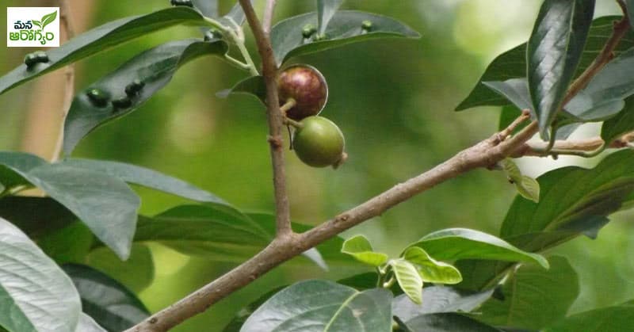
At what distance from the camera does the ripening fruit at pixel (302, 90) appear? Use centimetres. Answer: 48.5
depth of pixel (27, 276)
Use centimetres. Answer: 42.4
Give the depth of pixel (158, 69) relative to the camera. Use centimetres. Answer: 49.9
